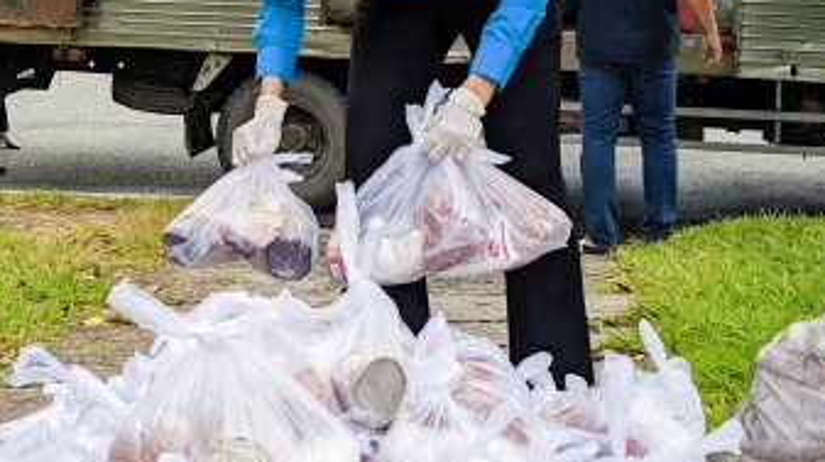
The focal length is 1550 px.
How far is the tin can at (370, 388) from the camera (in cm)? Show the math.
Edge pixels: (374, 357), (374, 429)
True span ≈ 12.2 cm
Span in pixels = 429 - 357 = 72 px
Depth = focal length · true span / span in pixels = 1550 · 12.2 / 72 = 262.6 cm
